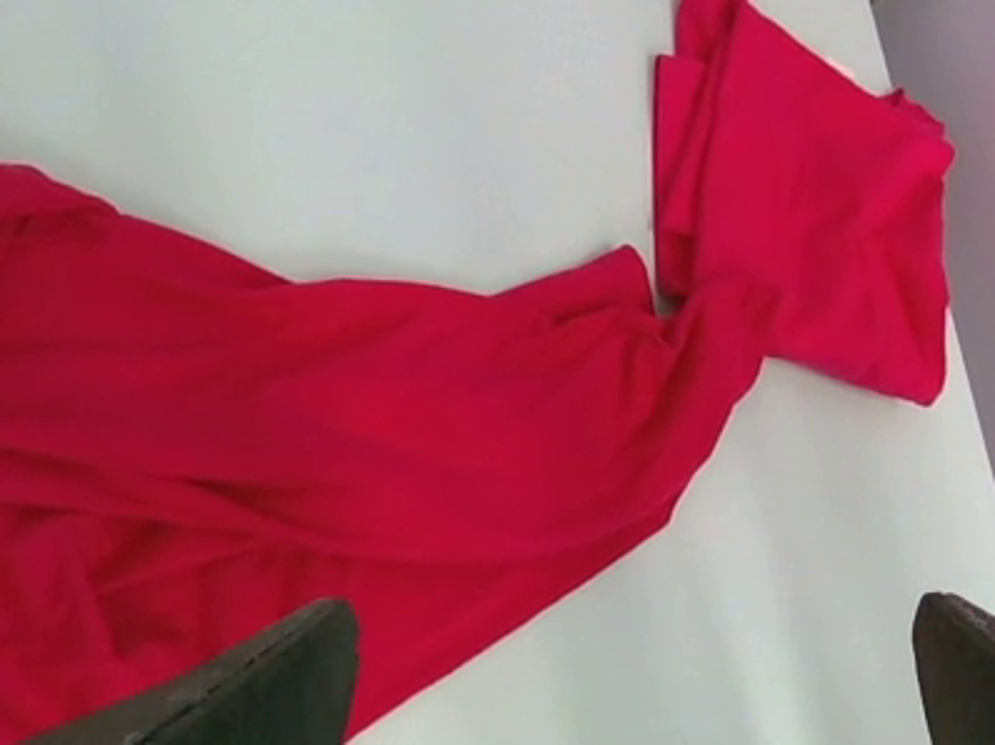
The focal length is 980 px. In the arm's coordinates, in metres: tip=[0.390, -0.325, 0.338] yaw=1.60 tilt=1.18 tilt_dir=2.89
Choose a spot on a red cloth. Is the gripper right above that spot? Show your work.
Red cloth: at (126, 443)
Going straight down, the gripper lands at: (220, 679)
Error right in the picture: about -0.047 m
Error up in the picture: about 0.092 m
Picture right, in the arm's axes = (cos(yaw), sin(yaw)) = (cos(1.60), sin(1.60)) = (-0.029, 1.000)
Picture up, in the arm's axes = (-sin(yaw), cos(yaw)) = (-1.000, -0.029)
Move = error right * picture right + error up * picture up = -0.047 * (-0.029, 1.000) + 0.092 * (-1.000, -0.029) = (-0.091, -0.050) m
New position = tip + move = (0.390, -0.325) + (-0.091, -0.050) = (0.299, -0.375) m
Length of the move = sqrt((-0.091)^2 + (-0.050)^2) = 0.104 m
Lined up (within 0.02 m)? 0.104 >= 0.02, so no
